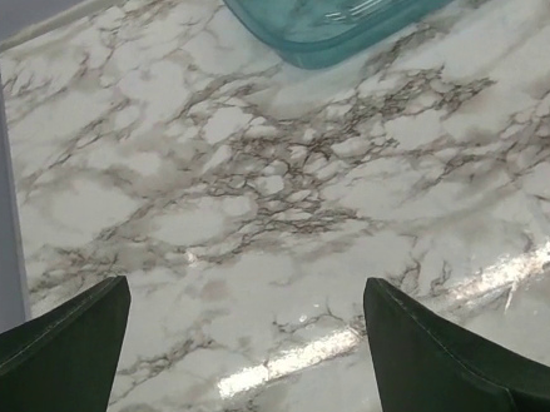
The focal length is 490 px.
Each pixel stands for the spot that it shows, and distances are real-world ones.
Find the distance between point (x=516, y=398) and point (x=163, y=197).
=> Looks like 50.5 centimeters.
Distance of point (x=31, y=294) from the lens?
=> Somewhere near 52.4 centimeters.
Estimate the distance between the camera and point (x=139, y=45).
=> 63.2 centimeters, roughly.
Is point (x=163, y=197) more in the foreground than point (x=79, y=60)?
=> Yes.
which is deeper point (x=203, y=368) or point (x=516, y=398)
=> Point (x=203, y=368).
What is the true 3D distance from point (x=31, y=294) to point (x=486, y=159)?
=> The distance is about 49.7 centimeters.
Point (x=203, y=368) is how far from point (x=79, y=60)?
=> Around 43.3 centimeters, point to point.
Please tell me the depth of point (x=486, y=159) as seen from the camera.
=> It's 49.0 centimeters away.
